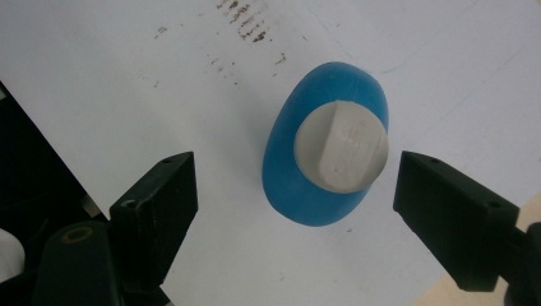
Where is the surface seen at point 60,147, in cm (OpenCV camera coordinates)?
(-21.3, -0.5, 28.0)

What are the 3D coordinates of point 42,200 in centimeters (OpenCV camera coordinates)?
(-31.3, 6.7, 37.9)

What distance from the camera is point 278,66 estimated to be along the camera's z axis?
289mm

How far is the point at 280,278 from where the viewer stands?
0.275 m

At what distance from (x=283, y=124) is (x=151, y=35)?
239mm

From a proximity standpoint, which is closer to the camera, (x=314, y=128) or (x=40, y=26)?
(x=314, y=128)

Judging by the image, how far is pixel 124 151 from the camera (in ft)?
0.922

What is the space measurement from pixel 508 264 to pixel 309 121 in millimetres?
66

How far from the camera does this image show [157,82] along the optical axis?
286mm

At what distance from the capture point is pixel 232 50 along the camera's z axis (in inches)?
11.40

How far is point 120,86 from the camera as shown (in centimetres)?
28.5

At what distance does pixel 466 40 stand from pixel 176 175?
1.121ft

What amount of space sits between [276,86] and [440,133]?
0.178m

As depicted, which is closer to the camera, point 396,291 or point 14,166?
point 396,291

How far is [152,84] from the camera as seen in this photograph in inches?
11.25

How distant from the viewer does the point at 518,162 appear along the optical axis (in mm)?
285

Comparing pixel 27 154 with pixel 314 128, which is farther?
pixel 27 154

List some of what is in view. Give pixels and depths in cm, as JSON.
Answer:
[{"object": "blue bottle", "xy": [322, 153], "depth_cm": 9.4}]
